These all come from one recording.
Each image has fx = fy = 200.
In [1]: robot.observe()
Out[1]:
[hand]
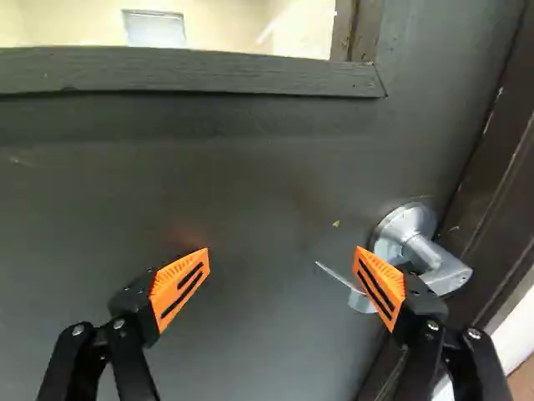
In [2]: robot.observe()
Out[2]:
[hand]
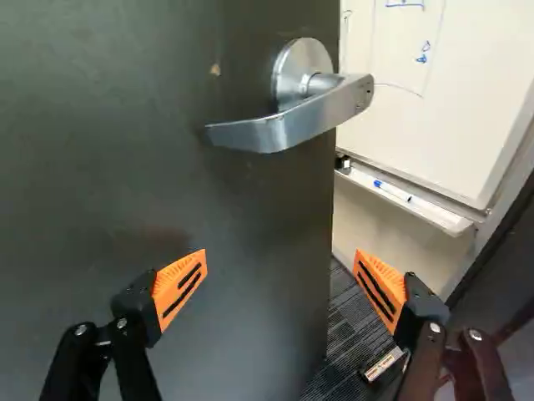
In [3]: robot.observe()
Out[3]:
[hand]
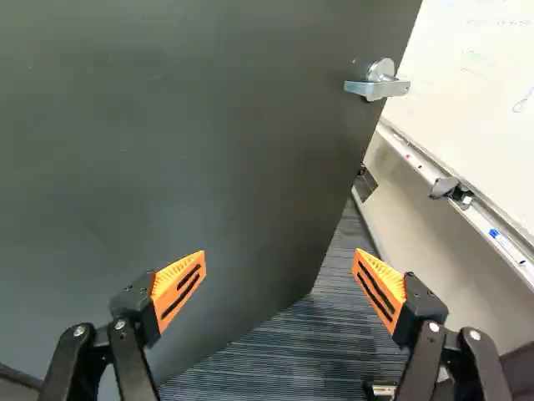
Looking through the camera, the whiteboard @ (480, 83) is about 660 millimetres away.
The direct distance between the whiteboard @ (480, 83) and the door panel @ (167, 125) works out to 1007 millimetres.
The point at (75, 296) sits 344 millimetres from the camera.
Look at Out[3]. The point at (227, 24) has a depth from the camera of 250 millimetres.
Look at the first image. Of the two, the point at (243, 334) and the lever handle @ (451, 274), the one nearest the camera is the lever handle @ (451, 274).
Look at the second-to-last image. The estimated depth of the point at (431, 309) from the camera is 107 millimetres.
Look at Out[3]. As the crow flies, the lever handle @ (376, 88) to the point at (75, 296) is 676 millimetres.
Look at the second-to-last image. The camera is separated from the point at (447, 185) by 476 millimetres.
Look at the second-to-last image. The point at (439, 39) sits 378 millimetres from the camera.
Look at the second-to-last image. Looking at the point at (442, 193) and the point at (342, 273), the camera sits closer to the point at (442, 193).
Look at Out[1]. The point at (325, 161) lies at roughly 164 millimetres from the camera.
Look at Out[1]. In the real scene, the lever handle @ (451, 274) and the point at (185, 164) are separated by 233 millimetres, point to point.
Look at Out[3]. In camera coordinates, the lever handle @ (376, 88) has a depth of 383 millimetres.
